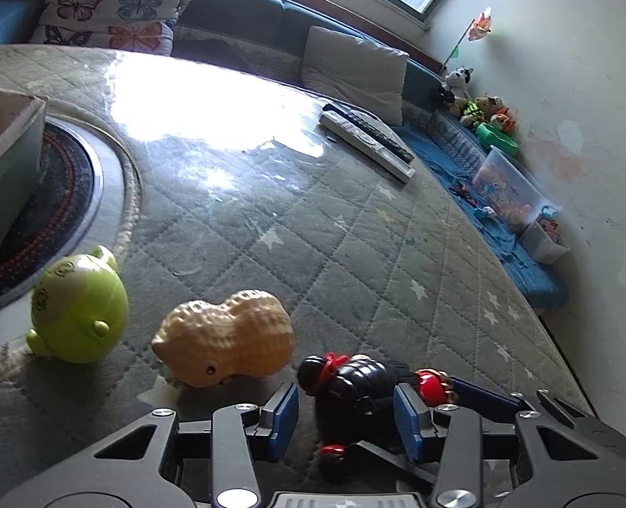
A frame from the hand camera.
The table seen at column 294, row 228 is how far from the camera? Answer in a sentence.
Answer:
From where the picture was taken, the table seen at column 294, row 228 is about 31.5 cm away.
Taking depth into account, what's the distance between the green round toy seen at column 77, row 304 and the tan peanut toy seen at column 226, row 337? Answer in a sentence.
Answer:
The real-world distance between the green round toy seen at column 77, row 304 and the tan peanut toy seen at column 226, row 337 is approximately 7.0 cm.
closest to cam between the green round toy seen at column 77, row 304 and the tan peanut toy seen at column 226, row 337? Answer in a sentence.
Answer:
Between the tan peanut toy seen at column 226, row 337 and the green round toy seen at column 77, row 304, the nearer to the camera turns out to be the green round toy.
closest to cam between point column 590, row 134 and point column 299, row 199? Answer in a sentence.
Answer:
Between point column 590, row 134 and point column 299, row 199, the one closer to the camera is point column 299, row 199.
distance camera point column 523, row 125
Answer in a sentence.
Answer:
The distance from the camera to point column 523, row 125 is 188.1 cm.
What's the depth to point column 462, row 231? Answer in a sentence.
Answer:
The camera is separated from point column 462, row 231 by 49.7 cm.
